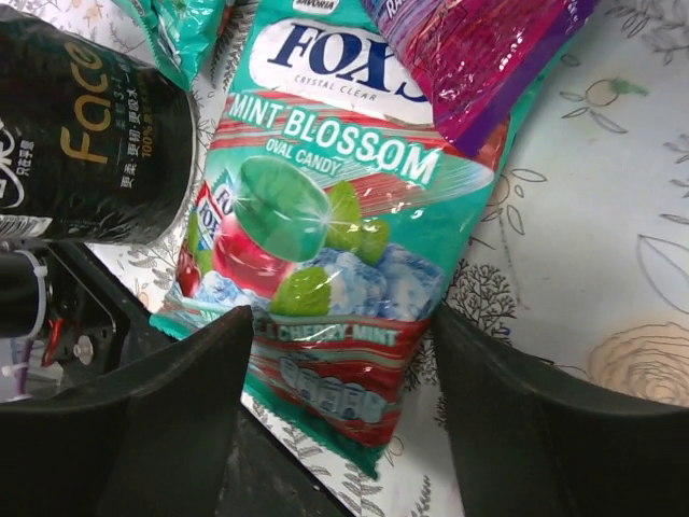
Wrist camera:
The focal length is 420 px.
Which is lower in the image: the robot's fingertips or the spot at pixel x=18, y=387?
The spot at pixel x=18, y=387.
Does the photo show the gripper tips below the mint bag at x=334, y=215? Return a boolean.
True.
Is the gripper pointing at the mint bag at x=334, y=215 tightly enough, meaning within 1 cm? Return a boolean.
false
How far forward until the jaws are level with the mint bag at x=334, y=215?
Approx. 0.018 m.
